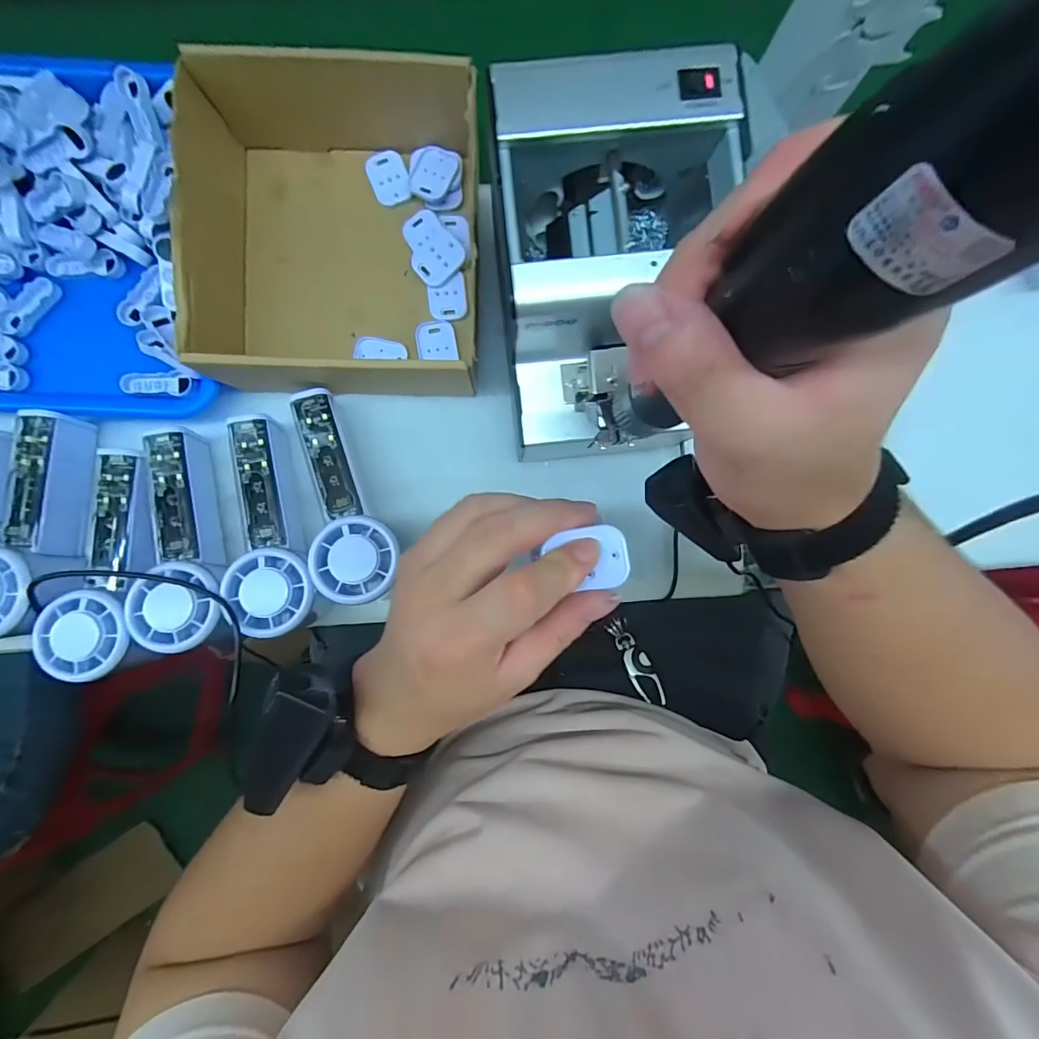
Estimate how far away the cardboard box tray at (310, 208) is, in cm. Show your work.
Opposite edges: (332, 50), (332, 392)
Physical size: about 24.7 cm
Apparent size = 392 - 50 = 342 px
Focal length: about 460 px
Depth = focal length * physical size / apparent size = 460 * 24.7 / 342 = 33.2 cm
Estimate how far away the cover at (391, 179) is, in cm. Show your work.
Opposite edges: (378, 152), (399, 205)
Physical size: about 4.4 cm
Apparent size = sqrt((399 - 378)^2 + (205 - 152)^2) = 57 px
Depth = focal length * physical size / apparent size = 460 * 4.4 / 57 = 35.5 cm
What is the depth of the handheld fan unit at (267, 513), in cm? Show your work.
Opposite edges: (236, 418), (277, 637)
Physical size: about 15.6 cm
Apparent size = sqrt((277 - 236)^2 + (637 - 418)^2) = 223 px
Depth = focal length * physical size / apparent size = 460 * 15.6 / 223 = 32.2 cm
